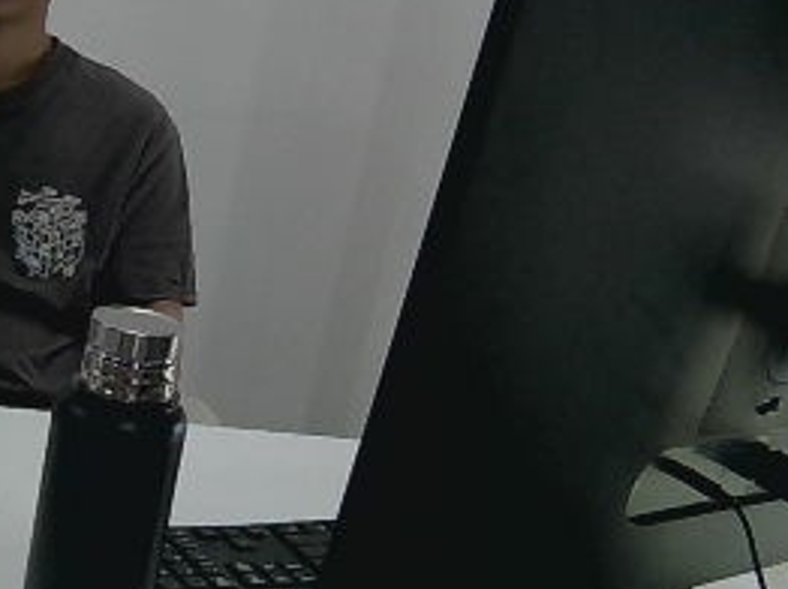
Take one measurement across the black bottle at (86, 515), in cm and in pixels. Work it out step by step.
Physical size ~ 6.5 cm
Opposite edges: (36, 507), (160, 529)
Size in the image = sqrt((160 - 36)**2 + (529 - 507)**2) = 126 px
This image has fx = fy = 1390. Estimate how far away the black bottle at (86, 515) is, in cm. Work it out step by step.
Depth = focal length * physical size / size in the image = 1390 * 6.5 / 126 = 71.7 cm
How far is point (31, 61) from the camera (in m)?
1.537
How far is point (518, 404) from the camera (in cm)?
59.5
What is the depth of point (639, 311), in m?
0.614
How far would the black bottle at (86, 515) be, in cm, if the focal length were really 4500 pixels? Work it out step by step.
Depth = focal length * physical size / size in the image = 4500 * 6.5 / 126 = 232.1 cm
